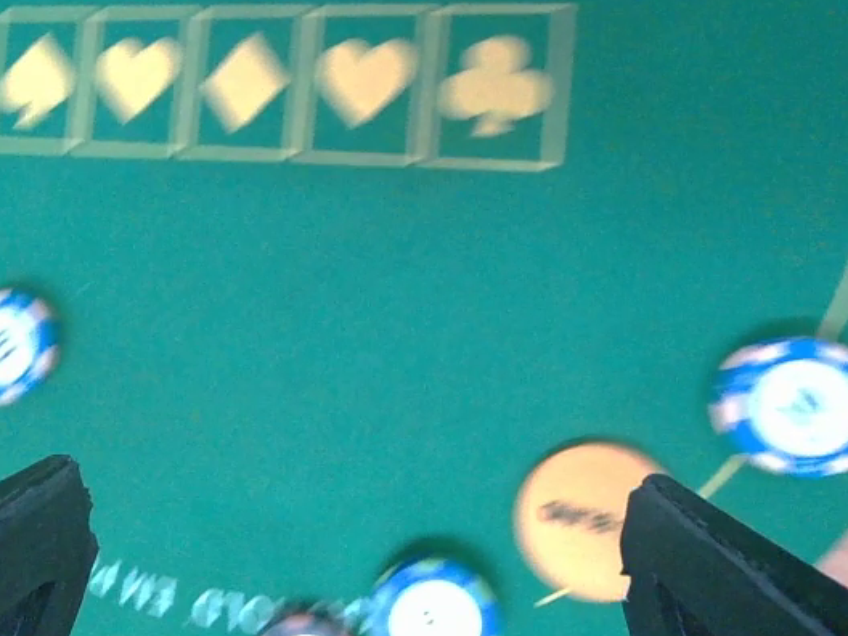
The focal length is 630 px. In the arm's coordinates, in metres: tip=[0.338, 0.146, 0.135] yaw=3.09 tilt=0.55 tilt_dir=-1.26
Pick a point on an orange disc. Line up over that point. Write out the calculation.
Orange disc: pixel (587, 514)
Where the gripper would land: (438, 401)
Gap right in the image ≈ 0.047 m
Gap up in the image ≈ -0.035 m
Image right, in the arm's axes = (cos(yaw), sin(yaw)) = (cos(3.09), sin(3.09)) = (-0.999, 0.052)
Image up, in the arm's axes = (-sin(yaw), cos(yaw)) = (-0.052, -0.999)
Move = gap right × image right + gap up × image up = 0.047 × (-0.999, 0.052) + (-0.035) × (-0.052, -0.999) = (-0.045, 0.037) m
Goal = tip + move = (0.338, 0.146) + (-0.045, 0.037) = (0.293, 0.183) m
Length of the move = √((-0.045)² + 0.037²) = 0.058 m
Lined up already (within 0.02 m)? 0.058 ≥ 0.02, so no
